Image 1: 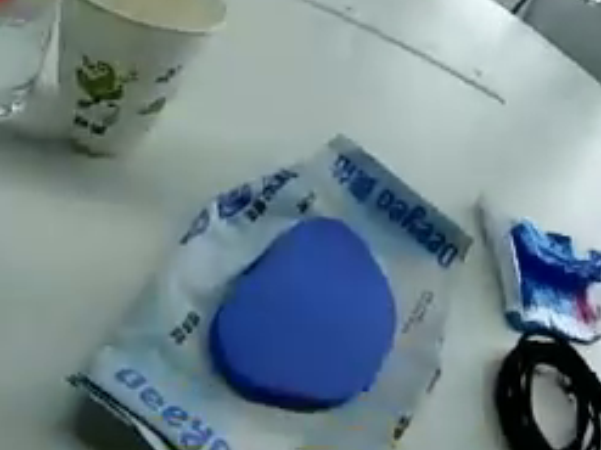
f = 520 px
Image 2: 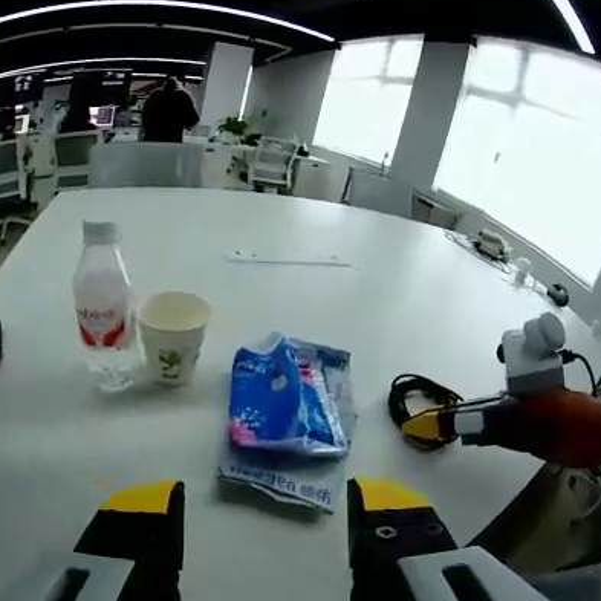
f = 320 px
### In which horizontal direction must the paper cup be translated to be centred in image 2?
right

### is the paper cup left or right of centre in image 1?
left

